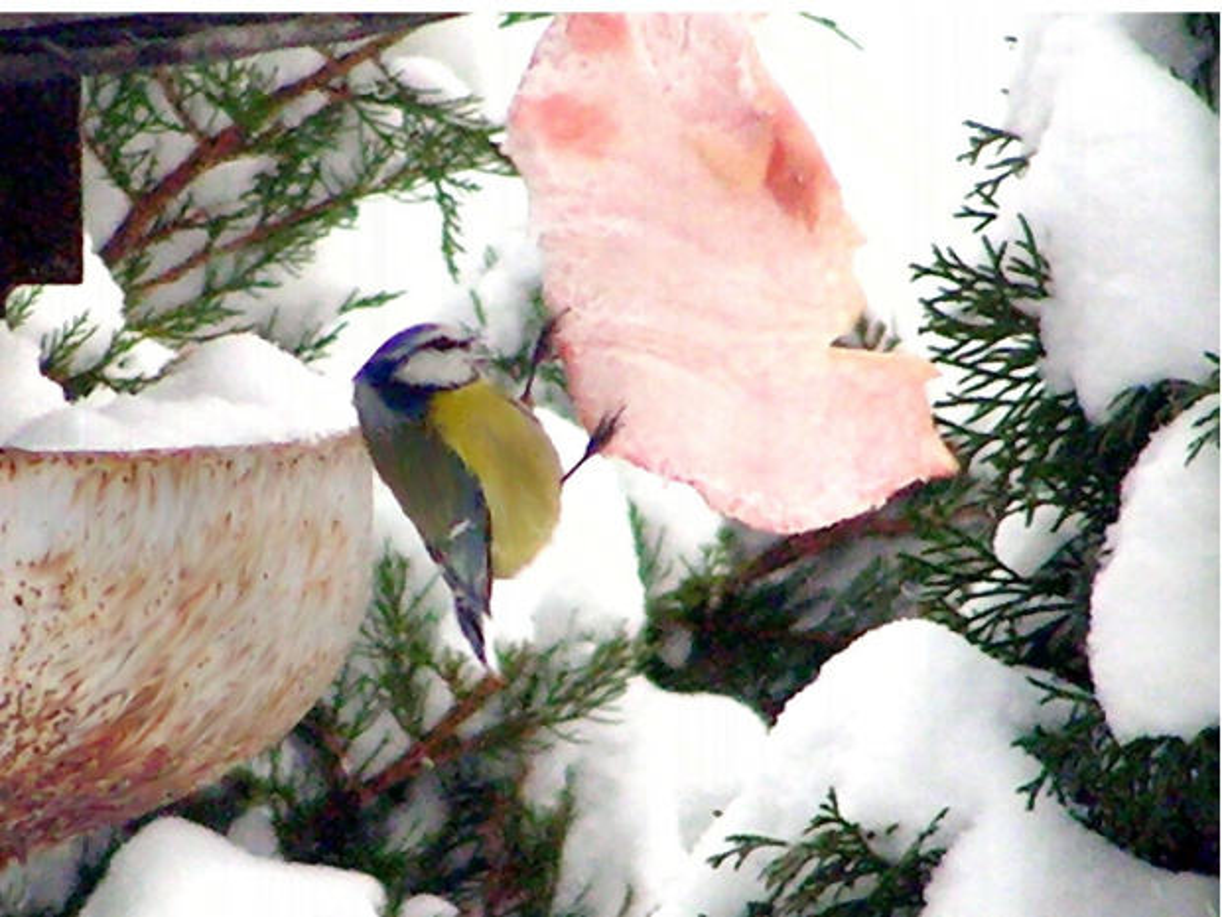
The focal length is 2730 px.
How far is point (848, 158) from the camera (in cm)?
88.3
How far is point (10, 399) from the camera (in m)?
0.907
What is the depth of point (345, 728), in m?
1.066
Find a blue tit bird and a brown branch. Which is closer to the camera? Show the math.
Blue tit bird: pixel (460, 462), depth ~ 84.7 cm
Brown branch: pixel (227, 150), depth ~ 101.7 cm
Depths: 84.7 < 101.7
Closer: blue tit bird
